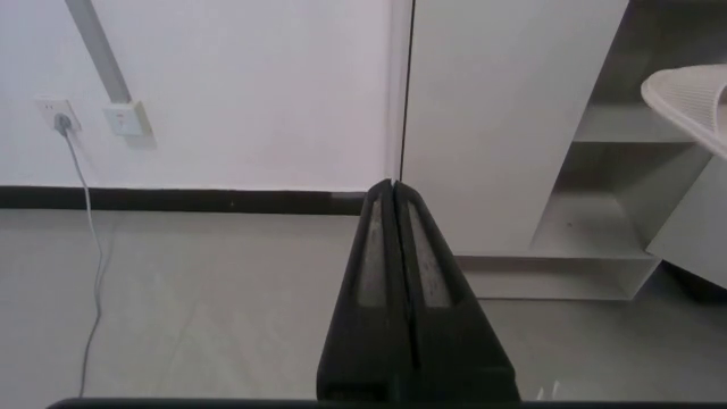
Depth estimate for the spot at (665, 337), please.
About 63.1 centimeters
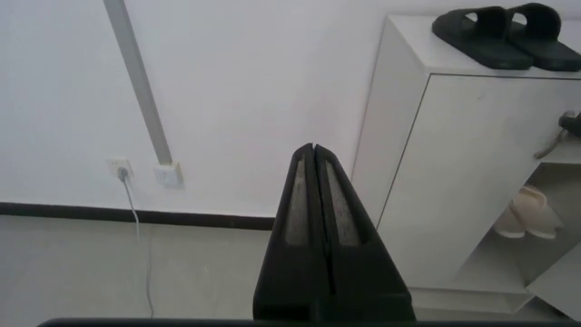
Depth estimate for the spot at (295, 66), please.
About 62.0 centimeters
